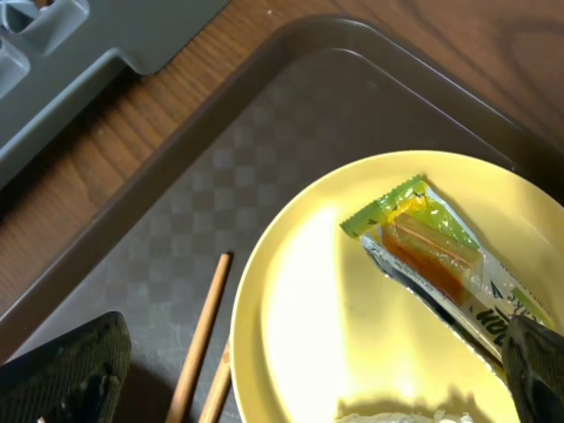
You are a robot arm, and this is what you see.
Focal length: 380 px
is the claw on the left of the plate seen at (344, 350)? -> Yes
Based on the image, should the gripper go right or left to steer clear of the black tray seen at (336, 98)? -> left
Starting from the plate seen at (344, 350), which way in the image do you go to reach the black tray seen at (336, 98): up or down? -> up
